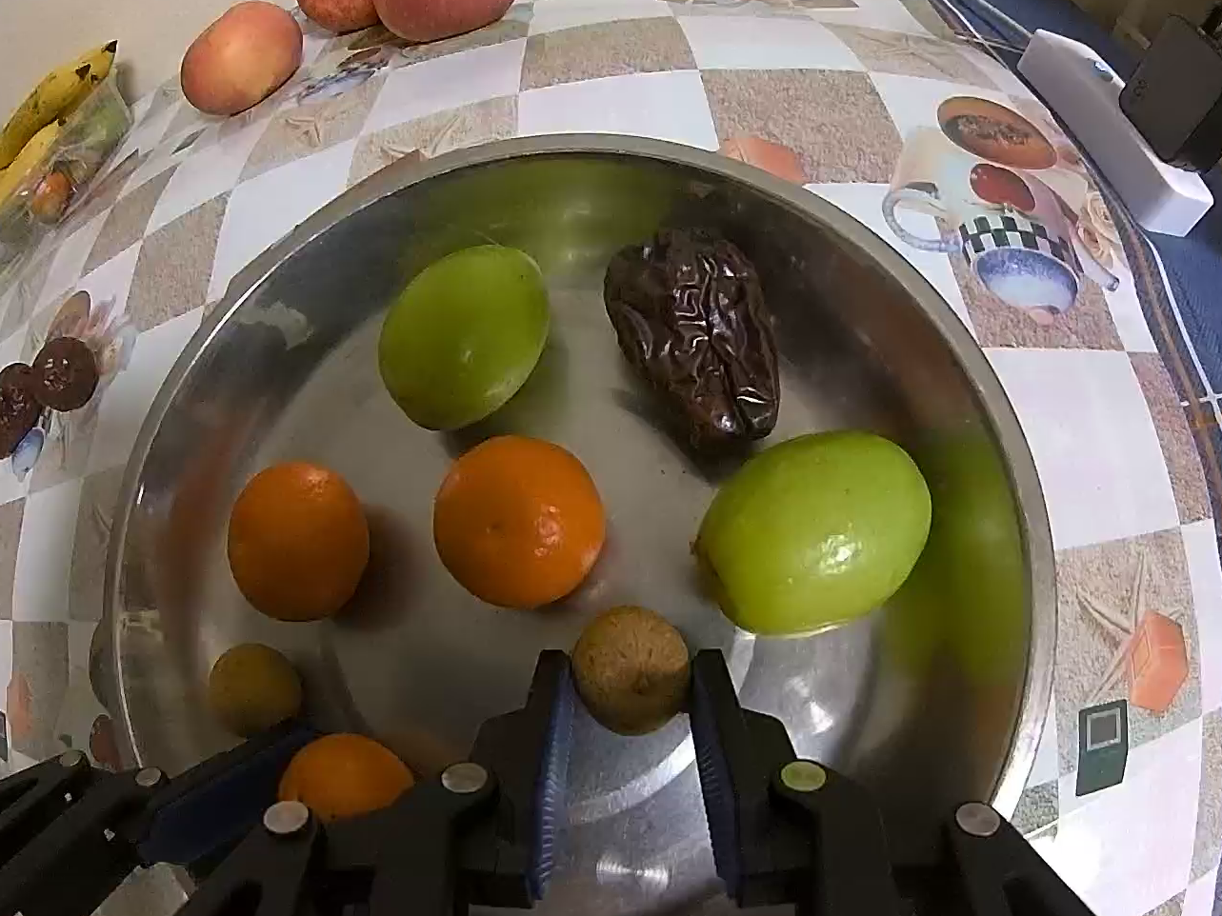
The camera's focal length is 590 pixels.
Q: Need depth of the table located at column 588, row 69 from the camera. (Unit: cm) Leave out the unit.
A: 17.5
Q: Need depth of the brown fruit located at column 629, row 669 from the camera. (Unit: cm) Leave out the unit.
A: 11.0
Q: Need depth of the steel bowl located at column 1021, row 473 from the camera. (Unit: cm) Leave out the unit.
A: 10.1
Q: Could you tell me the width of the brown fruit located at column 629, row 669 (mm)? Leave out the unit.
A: 23
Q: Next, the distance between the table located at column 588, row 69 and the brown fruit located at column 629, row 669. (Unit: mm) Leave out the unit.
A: 211
